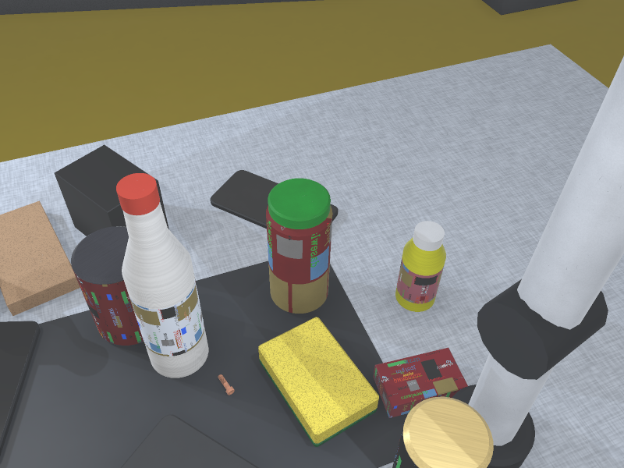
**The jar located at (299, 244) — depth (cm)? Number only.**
57.9

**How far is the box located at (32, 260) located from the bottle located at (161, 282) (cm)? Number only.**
26.3

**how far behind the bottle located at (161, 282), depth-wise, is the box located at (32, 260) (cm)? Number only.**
18.1

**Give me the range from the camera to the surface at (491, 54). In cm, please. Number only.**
242.8

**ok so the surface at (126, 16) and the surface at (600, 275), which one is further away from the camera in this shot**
surface at (126, 16)

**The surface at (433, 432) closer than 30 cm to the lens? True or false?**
false

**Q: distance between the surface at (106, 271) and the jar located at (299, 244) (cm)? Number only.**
18.0

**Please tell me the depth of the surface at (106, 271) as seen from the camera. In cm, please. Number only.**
56.1

